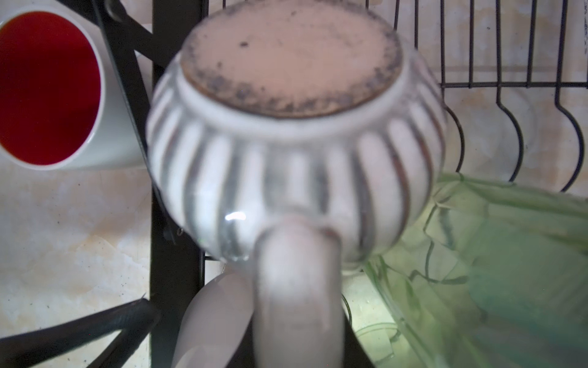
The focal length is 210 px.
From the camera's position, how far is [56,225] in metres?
0.214

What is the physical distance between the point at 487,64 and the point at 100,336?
267 millimetres

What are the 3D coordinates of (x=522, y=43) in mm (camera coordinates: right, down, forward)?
(151, -85, 136)

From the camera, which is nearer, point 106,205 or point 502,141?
point 502,141

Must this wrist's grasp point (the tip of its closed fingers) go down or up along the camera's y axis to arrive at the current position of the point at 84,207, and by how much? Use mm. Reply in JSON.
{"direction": "up", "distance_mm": 25}

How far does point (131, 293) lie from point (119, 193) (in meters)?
0.094

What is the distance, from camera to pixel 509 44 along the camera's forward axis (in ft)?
0.451

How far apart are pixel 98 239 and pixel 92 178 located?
59mm

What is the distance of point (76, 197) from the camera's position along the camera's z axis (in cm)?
21.0

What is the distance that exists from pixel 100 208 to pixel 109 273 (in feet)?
0.203

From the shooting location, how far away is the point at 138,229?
0.668 feet

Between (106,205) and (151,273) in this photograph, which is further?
(106,205)

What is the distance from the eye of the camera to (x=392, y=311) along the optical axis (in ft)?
0.554

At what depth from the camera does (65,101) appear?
154 mm

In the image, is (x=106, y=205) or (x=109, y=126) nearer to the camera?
(x=109, y=126)

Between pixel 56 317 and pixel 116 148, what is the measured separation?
0.225m

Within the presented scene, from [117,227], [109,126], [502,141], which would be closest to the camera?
[109,126]

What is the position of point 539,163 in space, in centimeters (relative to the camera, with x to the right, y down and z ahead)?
(16.3, -1.1, 13.7)

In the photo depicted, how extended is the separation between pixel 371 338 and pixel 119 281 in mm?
250

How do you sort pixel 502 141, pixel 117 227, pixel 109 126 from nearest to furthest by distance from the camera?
pixel 109 126, pixel 502 141, pixel 117 227

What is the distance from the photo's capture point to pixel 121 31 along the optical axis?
8.8cm

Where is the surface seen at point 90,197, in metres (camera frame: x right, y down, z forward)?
(-0.208, 0.016, 0.208)

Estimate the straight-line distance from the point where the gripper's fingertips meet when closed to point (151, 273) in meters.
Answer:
0.090

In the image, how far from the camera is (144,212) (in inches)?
7.96

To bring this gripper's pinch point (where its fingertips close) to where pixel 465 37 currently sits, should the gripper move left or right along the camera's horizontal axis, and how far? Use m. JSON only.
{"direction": "right", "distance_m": 0.115}

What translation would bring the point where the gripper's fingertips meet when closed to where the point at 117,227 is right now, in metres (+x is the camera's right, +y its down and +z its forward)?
(-0.180, -0.007, 0.111)

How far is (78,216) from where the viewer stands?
0.211 m
